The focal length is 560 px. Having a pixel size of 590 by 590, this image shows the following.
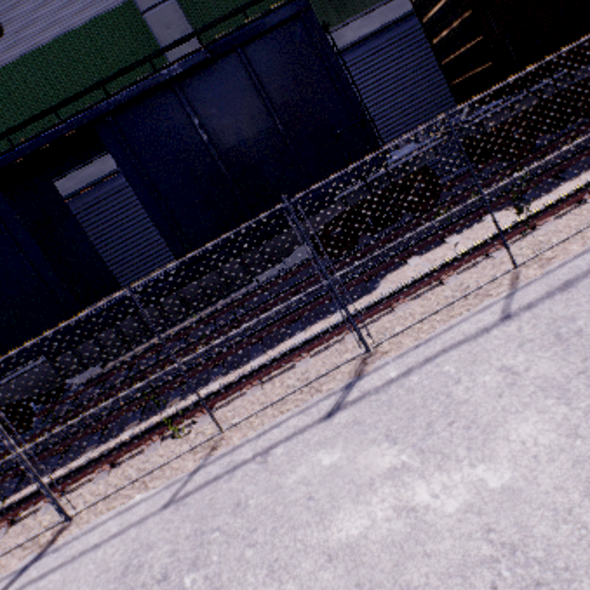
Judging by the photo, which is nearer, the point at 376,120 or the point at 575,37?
the point at 575,37

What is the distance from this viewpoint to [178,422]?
781 centimetres

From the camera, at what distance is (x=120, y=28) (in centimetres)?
1490

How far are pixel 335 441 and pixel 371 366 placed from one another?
130 centimetres

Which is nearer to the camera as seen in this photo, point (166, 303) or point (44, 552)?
point (44, 552)

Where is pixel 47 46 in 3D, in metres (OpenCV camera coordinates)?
(-6.22, -6.36, 14.92)

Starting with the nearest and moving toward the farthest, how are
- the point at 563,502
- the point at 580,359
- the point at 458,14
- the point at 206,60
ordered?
the point at 563,502 → the point at 580,359 → the point at 206,60 → the point at 458,14

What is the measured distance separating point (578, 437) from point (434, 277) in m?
3.81

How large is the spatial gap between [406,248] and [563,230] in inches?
121

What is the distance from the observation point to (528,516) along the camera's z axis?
3.63m

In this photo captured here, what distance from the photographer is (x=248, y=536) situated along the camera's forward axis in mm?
4883

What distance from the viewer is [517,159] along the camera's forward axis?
10.7 metres

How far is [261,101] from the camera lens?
34.5 ft

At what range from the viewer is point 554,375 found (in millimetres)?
4792

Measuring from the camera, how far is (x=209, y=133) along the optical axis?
10.6 m

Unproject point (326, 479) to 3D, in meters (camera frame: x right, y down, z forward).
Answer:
(0.30, 1.65, 4.98)

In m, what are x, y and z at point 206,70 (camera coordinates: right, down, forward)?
(-1.57, -4.10, 10.37)

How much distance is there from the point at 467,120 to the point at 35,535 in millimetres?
9977

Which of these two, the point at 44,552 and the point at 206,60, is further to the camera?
the point at 206,60

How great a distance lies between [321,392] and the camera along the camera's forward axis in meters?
6.62

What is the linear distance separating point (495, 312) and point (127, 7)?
43.6ft

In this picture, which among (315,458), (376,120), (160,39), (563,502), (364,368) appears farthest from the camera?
(376,120)

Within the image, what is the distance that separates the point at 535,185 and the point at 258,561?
7796mm
